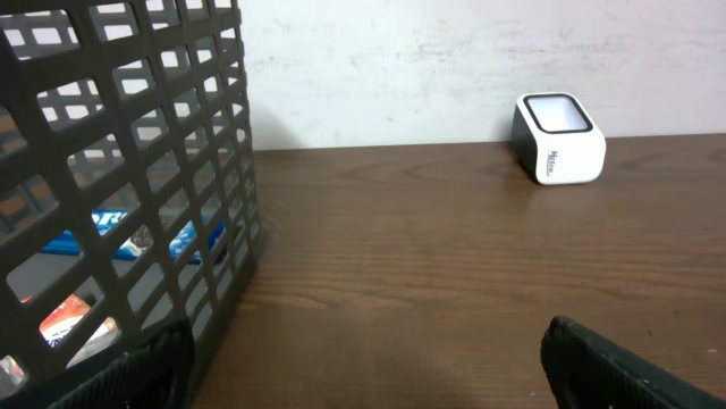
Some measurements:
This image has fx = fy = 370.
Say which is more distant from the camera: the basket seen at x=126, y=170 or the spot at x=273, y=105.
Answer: The spot at x=273, y=105.
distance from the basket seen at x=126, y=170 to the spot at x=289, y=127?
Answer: 45.0 cm.
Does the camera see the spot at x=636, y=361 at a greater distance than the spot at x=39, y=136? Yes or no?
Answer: No.
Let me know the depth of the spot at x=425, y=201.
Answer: 45.6 cm.
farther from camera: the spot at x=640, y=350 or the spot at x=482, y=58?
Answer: The spot at x=482, y=58.
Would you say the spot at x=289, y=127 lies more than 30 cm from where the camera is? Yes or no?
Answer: Yes.
